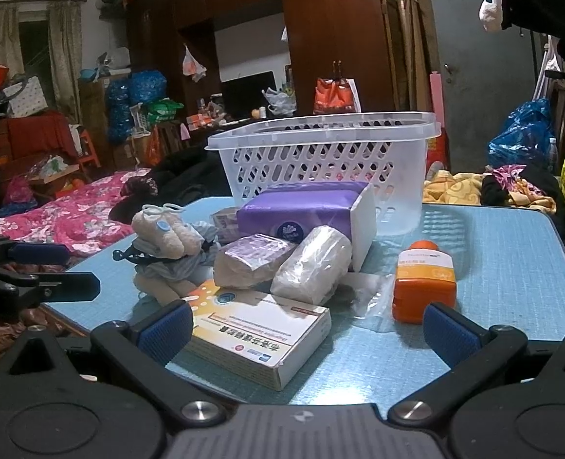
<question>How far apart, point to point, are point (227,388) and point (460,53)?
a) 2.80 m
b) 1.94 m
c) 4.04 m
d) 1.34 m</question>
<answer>a)</answer>
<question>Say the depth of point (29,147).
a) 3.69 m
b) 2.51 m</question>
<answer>b)</answer>
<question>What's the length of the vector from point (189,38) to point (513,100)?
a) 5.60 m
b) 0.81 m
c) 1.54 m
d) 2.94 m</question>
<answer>d)</answer>
